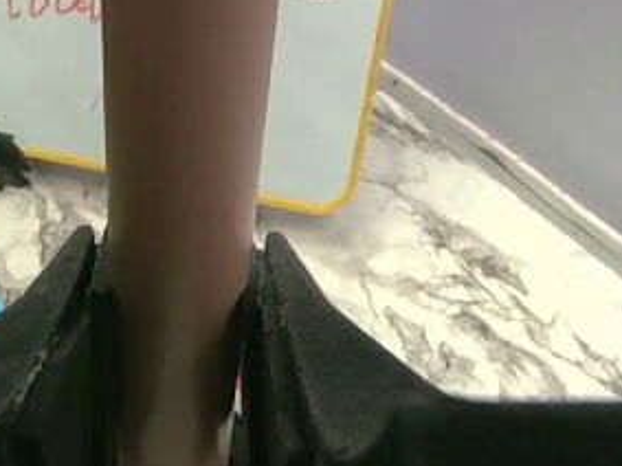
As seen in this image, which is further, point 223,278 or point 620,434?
point 223,278

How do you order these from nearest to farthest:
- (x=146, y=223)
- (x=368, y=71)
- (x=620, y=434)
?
(x=620, y=434), (x=146, y=223), (x=368, y=71)

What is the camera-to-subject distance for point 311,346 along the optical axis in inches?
3.69

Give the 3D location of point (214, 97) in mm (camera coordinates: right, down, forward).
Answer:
(-10, -13, 85)

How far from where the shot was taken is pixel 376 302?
0.578m

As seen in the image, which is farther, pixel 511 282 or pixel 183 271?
pixel 511 282

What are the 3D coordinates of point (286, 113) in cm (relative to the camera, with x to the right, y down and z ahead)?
(-1.7, -8.2, 58.6)

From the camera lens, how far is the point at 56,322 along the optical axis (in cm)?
9.9

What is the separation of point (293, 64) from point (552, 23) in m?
0.204

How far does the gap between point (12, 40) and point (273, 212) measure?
22.5cm

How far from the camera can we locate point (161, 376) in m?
0.111

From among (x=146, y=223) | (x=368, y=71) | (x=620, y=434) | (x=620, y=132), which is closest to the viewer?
(x=620, y=434)

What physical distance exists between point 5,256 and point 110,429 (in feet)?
1.528

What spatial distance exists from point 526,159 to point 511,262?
4.94 inches

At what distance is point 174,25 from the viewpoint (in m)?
0.078

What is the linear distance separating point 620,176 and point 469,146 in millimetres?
123

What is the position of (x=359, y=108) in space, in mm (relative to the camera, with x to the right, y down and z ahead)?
(32, -84, 584)

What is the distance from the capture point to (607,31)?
2.006 feet

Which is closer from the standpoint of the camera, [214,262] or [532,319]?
[214,262]

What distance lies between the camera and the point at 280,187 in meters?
0.592

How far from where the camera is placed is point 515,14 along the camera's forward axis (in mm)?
668

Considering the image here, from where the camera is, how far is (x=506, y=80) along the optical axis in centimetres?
70.1

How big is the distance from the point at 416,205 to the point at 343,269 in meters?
0.093
